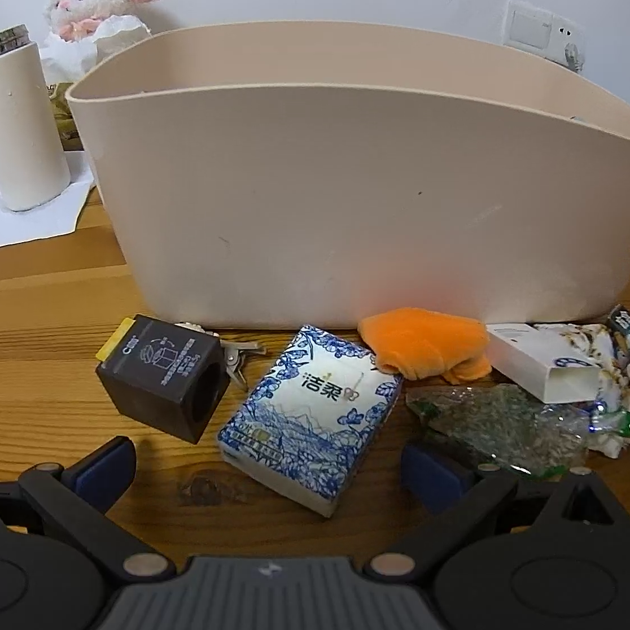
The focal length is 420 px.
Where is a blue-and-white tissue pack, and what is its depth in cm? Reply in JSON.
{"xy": [308, 422], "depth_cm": 14.3}
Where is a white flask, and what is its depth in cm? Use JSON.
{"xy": [4, 83], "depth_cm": 21.7}
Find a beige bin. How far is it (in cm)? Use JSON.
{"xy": [286, 173], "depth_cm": 12.7}
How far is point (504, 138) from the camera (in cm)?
10.8
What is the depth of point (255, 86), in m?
0.104
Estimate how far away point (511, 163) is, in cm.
11.5
